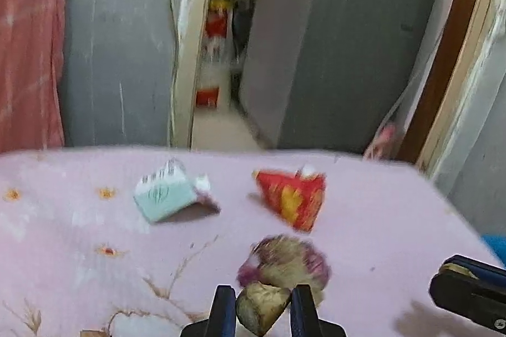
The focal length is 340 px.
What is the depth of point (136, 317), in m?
0.14
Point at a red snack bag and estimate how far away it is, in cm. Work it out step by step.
Position in the image: (295, 197)
Edges: (289, 173), (289, 223)
Span in pixels = 223 - 173 = 50 px
True span ≈ 3.3 cm
Depth = focal length * true span / span in pixels = 340 * 3.3 / 50 = 22.4 cm
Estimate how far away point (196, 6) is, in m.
0.53
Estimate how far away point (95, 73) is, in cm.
54.0
